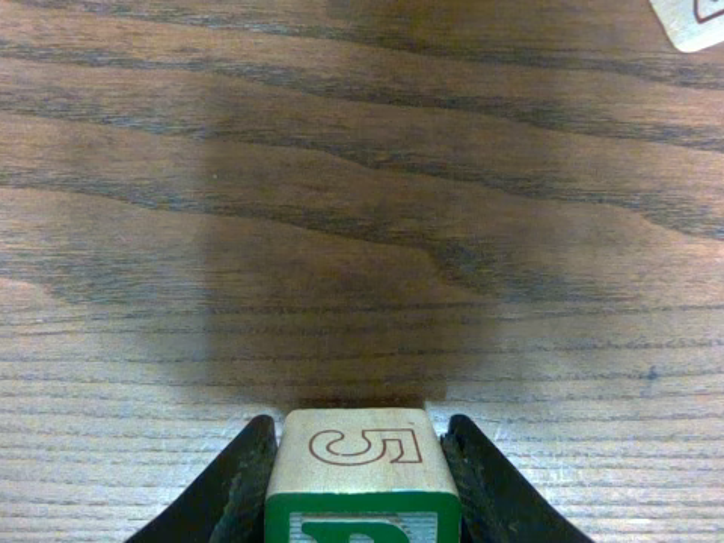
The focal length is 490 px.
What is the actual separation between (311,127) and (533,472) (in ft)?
0.293

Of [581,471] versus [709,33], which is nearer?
[709,33]

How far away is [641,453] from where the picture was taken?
11.0 cm

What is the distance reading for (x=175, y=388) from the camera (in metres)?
0.104

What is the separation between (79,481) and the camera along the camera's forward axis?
108 mm

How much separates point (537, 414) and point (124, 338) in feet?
0.297

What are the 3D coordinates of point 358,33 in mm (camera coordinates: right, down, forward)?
(-1, -45, 92)

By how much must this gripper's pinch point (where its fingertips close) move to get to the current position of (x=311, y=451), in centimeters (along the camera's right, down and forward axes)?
(-0.6, -0.3, -1.3)

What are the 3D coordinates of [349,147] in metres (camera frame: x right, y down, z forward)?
(-0.003, -0.024, 0.096)

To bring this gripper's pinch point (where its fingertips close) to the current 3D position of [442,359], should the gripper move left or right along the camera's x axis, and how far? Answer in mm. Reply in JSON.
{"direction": "right", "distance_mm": 20}

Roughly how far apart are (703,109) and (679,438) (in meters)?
0.071

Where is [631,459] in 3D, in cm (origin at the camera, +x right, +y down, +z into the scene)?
(6.1, 4.2, 11.1)

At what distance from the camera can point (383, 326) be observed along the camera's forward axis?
0.338 ft

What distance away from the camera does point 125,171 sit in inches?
3.77

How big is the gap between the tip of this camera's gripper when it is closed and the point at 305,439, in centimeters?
1.2

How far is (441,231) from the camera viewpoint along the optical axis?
100mm

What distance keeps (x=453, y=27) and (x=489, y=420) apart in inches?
3.18

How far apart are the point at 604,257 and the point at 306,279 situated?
0.061 metres

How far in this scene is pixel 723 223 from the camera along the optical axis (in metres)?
0.101

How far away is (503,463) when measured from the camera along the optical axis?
0.073m

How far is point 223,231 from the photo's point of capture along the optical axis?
98 millimetres

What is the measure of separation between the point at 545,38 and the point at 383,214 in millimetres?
45
